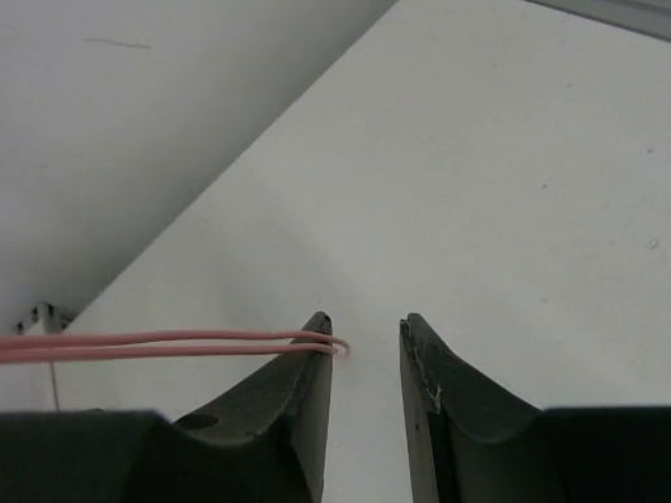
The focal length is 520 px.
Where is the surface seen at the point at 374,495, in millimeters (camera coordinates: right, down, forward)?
(27, 173, 365)

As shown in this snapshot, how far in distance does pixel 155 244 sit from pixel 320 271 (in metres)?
0.281

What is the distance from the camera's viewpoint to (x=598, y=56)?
0.446 meters

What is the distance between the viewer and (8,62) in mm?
598

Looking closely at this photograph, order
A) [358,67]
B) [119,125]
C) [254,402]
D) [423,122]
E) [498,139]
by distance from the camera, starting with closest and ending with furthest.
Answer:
[254,402] → [498,139] → [423,122] → [358,67] → [119,125]

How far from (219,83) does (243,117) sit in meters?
0.061

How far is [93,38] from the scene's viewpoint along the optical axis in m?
0.623

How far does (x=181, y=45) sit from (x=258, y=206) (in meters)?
0.250

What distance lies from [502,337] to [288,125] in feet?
1.317

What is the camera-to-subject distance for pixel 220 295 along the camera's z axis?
1.837 ft

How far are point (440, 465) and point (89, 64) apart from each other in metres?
0.695

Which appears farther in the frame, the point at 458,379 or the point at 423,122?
the point at 423,122

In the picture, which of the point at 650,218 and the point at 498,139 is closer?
the point at 650,218

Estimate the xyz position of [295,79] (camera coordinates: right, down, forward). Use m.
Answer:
(-0.060, -0.255, 0.767)

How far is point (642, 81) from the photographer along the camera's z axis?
1.341 ft

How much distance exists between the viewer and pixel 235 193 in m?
0.636

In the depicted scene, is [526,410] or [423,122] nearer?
[526,410]

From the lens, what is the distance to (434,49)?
0.575m

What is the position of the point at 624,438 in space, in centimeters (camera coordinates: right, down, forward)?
(1.9, 1.2, 3.2)

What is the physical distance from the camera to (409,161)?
50.7 cm

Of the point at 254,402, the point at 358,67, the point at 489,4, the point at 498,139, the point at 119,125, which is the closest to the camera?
the point at 254,402

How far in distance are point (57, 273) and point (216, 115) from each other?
0.321 meters

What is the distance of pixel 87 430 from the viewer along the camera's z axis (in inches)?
1.38
